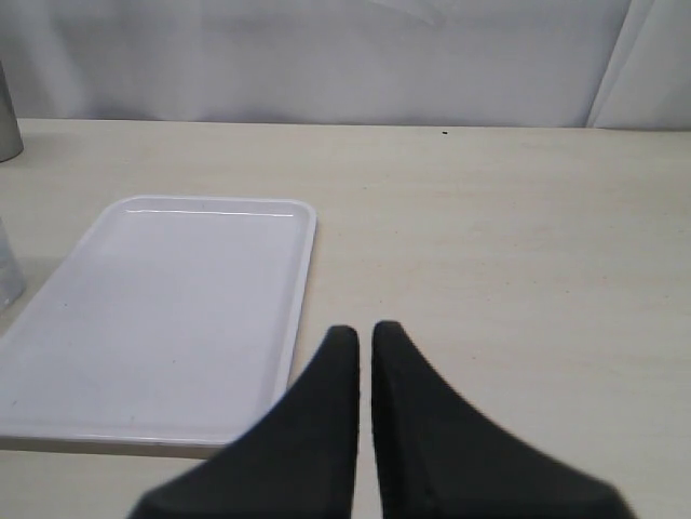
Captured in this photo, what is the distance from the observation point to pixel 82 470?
11.33 inches

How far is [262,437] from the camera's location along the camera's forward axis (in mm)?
70

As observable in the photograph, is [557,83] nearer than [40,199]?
No

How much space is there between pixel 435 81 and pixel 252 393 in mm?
458

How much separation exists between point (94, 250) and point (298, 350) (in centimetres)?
20.7

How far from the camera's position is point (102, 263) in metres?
0.429

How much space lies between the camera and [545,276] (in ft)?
1.368

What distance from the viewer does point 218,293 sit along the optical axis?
15.74 inches

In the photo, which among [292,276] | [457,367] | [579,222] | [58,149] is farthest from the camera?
[58,149]

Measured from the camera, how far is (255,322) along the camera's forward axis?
1.228ft

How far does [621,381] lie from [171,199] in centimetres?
39.2

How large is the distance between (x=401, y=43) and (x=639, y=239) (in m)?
0.335

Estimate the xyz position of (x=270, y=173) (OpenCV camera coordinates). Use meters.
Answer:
(-0.077, -0.067, 0.559)

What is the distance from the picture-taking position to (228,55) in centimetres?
64.4

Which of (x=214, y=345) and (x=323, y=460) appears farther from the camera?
(x=214, y=345)

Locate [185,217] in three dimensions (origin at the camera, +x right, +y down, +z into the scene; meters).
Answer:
(-0.145, -0.018, 0.486)

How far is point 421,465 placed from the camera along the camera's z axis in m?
0.062

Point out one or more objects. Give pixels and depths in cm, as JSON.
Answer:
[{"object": "table", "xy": [518, 239], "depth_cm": 45.9}, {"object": "tray", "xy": [163, 314], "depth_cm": 38.1}]
